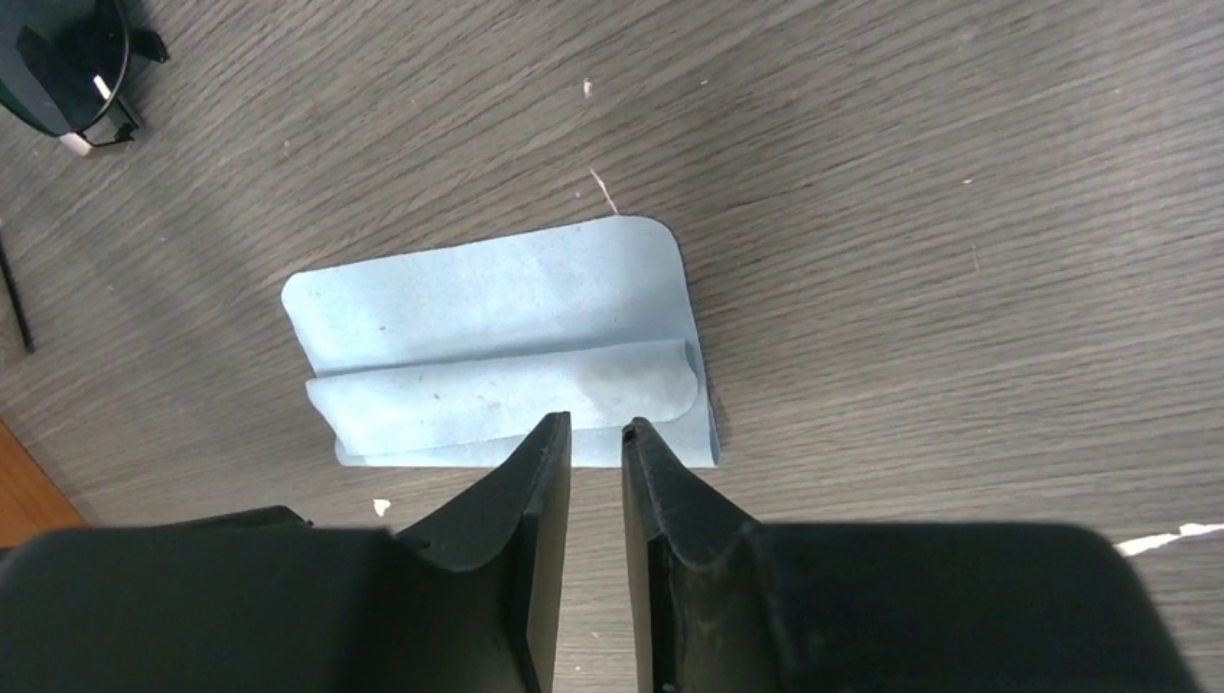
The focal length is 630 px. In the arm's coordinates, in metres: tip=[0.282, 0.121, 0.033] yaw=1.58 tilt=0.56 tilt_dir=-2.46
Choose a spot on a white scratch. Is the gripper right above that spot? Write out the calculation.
White scratch: at (1191, 527)
Spot straight below the gripper: (624, 387)
Offset right in the picture ≈ 0.131 m
Offset up in the picture ≈ -0.012 m
Picture right, in the arm's axes = (cos(yaw), sin(yaw)) = (cos(1.58), sin(1.58)) = (-0.009, 1.000)
Picture up, in the arm's axes = (-sin(yaw), cos(yaw)) = (-1.000, -0.009)
Move = offset right * picture right + offset up * picture up = 0.131 * (-0.009, 1.000) + (-0.012) * (-1.000, -0.009) = (0.011, 0.131) m
New position = tip + move = (0.282, 0.121) + (0.011, 0.131) = (0.293, 0.252) m
Distance to move = sqrt(0.011^2 + 0.131^2) = 0.131 m
Lined up (within 0.02 m)? 0.131 >= 0.02, so no
